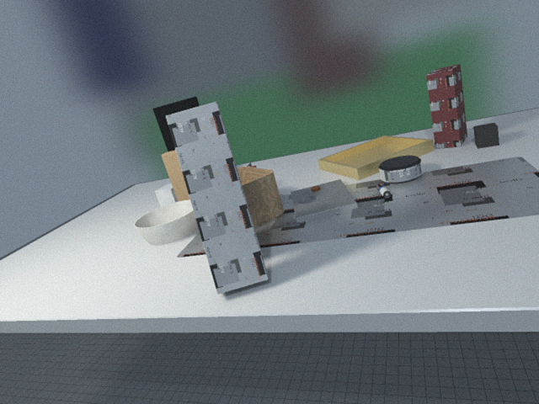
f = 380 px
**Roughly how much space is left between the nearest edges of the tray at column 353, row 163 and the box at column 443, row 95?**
0.4 inches

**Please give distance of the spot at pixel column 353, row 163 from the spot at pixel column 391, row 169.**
7.9 inches

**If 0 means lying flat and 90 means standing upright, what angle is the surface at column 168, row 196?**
89°

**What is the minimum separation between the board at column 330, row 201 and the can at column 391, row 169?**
3.0 inches

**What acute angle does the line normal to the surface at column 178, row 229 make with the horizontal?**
18°

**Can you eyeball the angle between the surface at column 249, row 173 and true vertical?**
1°

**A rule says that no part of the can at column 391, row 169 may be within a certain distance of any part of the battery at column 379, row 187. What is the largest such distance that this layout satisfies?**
1.0 inches

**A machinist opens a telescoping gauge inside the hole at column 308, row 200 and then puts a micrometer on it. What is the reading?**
1.6 inches

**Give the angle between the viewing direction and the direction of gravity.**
72°

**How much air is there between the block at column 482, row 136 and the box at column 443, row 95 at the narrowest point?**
1.1 inches

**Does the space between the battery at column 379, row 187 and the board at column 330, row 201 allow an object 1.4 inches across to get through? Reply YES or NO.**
YES

